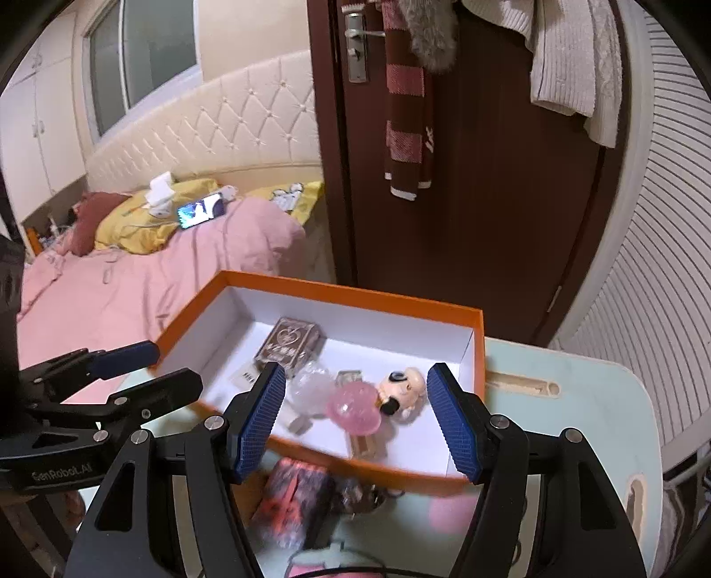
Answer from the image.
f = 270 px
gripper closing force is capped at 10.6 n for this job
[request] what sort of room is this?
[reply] it looks like a bedroom, with a bed by the wall.
[request] What's the range from the camera to the pink ball at pixel (353, 407)? I need it in centimeters.
[reply] 16.7 cm
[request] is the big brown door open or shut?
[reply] the brown door is shut.
[request] Quick sanity check: the dark door at pixel (467, 178) more than 30 cm out from the camera?
[reply] Yes
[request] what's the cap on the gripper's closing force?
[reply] the closing force is capped at 10.6 n.
[request] Which of the lit phone at pixel (200, 211) and the point at pixel (289, 345) is the camera farther from?
[reply] The lit phone
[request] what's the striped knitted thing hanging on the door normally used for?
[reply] keeping your neck warm
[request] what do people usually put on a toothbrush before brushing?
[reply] toothpaste
